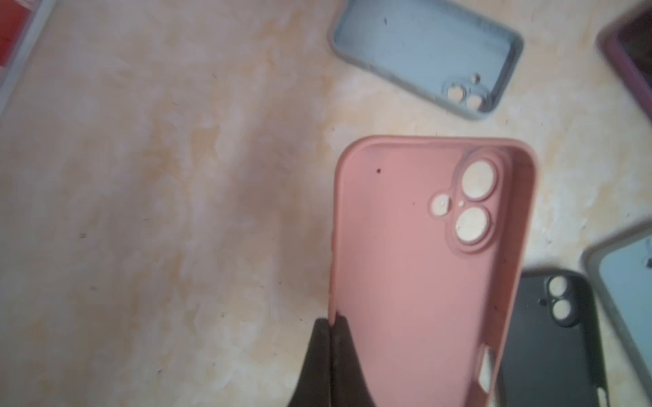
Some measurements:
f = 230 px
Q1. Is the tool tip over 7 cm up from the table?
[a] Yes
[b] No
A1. [a]

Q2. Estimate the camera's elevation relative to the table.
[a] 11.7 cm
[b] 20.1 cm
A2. [b]

